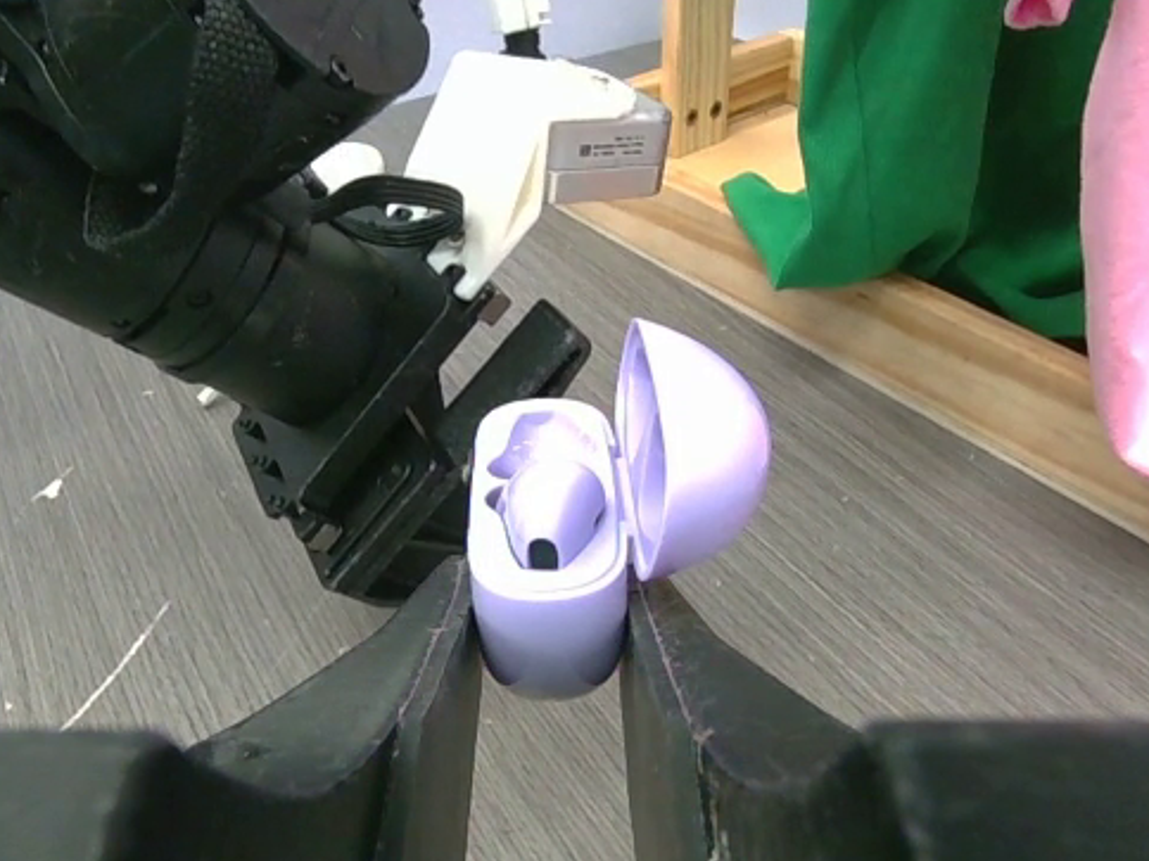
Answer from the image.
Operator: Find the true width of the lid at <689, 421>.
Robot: Approximately 1.9 cm.
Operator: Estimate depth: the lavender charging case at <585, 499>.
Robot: Approximately 11.7 cm.
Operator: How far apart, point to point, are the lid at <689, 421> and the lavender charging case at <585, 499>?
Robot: Approximately 1.6 cm.
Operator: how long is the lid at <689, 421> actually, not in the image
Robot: Approximately 3.0 cm.
